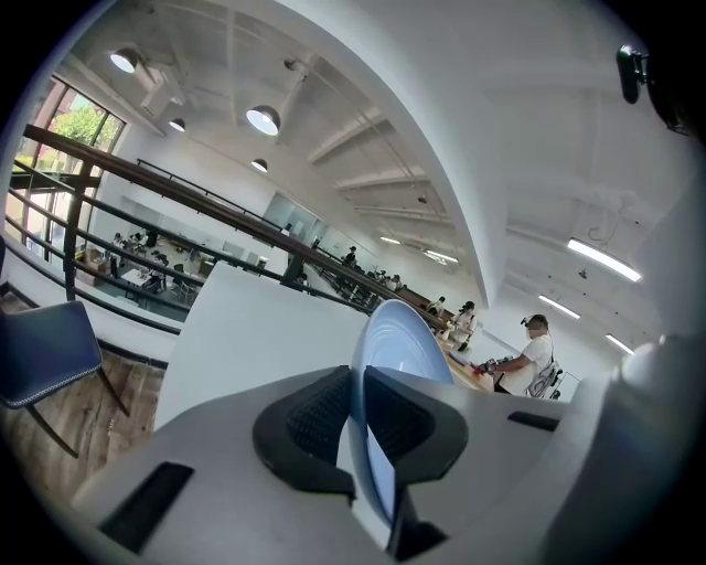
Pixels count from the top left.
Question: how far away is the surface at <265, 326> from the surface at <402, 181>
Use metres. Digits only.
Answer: 4.66

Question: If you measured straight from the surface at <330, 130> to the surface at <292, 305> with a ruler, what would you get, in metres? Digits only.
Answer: 4.89

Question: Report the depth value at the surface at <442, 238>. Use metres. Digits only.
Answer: 5.25

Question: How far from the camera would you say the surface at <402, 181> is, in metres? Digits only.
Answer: 3.83

